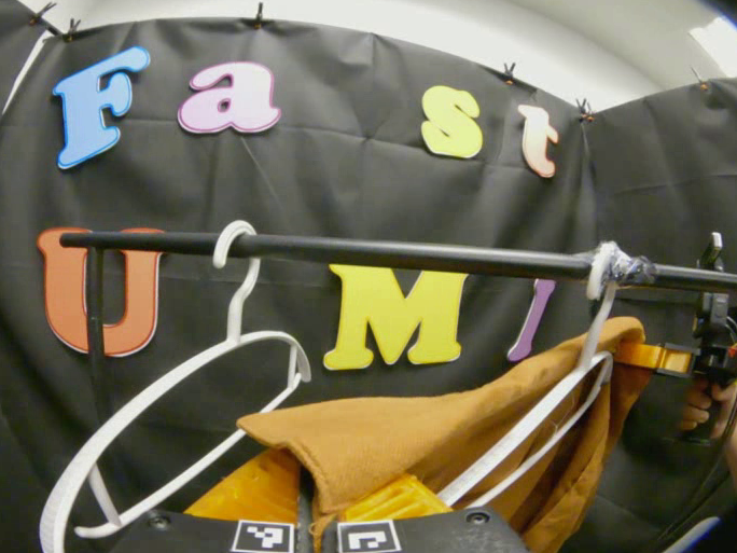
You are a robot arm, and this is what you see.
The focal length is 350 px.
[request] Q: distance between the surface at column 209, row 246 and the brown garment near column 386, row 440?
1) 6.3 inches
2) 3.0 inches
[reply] 1) 6.3 inches
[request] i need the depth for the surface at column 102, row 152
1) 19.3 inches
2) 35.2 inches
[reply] 1) 19.3 inches
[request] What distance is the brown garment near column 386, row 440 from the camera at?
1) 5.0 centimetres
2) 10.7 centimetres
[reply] 2) 10.7 centimetres
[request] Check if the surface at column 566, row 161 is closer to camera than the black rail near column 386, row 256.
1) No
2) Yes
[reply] 1) No
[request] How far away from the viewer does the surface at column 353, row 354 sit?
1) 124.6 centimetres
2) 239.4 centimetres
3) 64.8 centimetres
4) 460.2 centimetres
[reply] 3) 64.8 centimetres
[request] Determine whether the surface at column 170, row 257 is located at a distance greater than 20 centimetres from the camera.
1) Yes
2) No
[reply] 1) Yes
